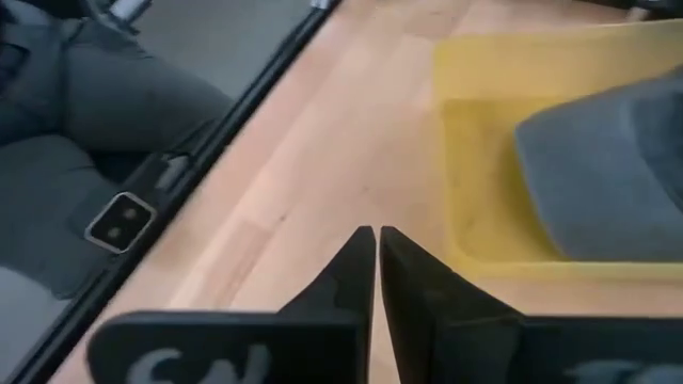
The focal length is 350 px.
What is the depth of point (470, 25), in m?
0.378
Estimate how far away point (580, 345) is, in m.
0.034
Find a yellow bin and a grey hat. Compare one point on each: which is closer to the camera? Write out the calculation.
Yellow bin: pixel (481, 139), depth ≈ 31.1 cm
Grey hat: pixel (603, 170), depth ≈ 20.8 cm
Comparison: 20.8 < 31.1
Closer: grey hat
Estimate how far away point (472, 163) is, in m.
0.302
